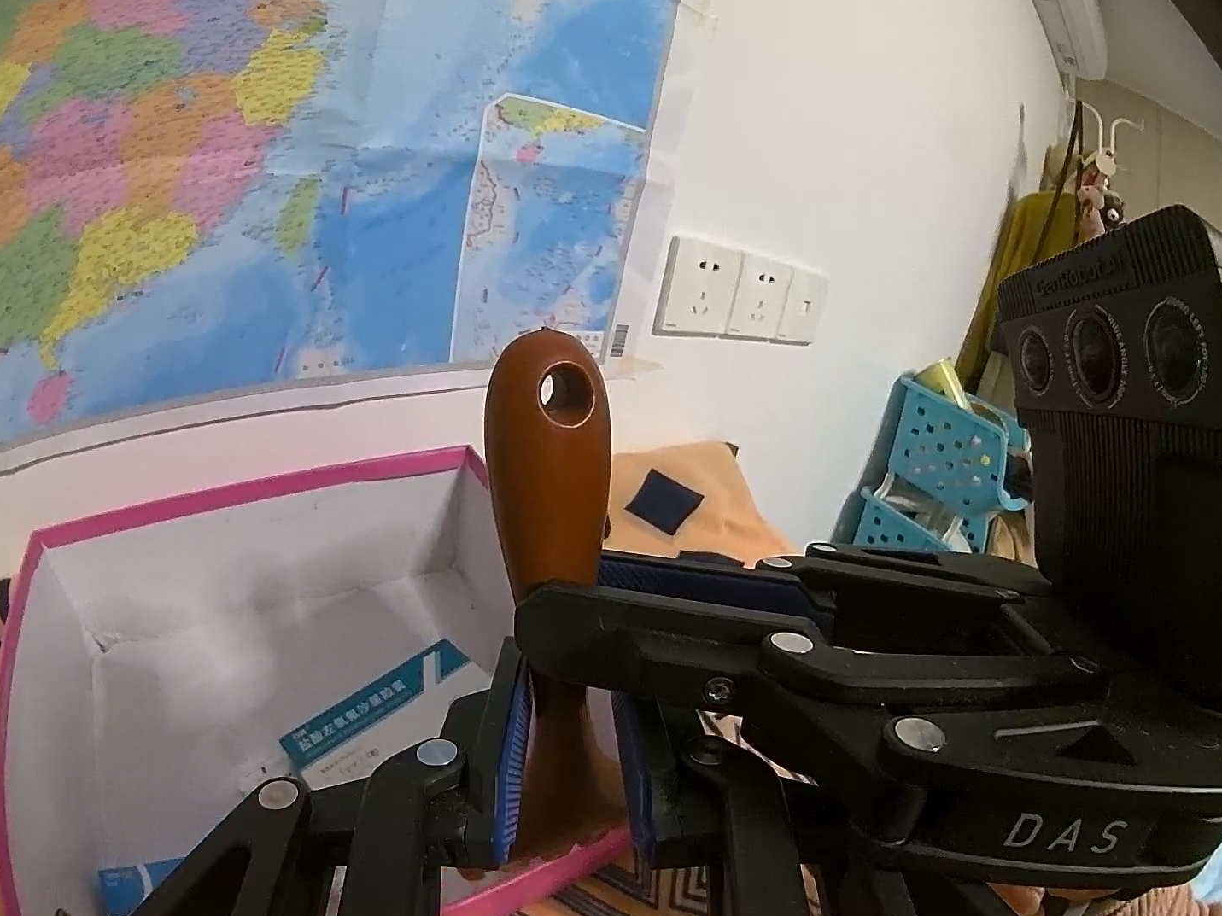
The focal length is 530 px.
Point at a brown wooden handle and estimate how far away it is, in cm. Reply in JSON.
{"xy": [549, 442], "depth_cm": 8.8}
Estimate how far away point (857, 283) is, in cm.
53.7
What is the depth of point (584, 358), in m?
0.088
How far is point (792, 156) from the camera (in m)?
0.380
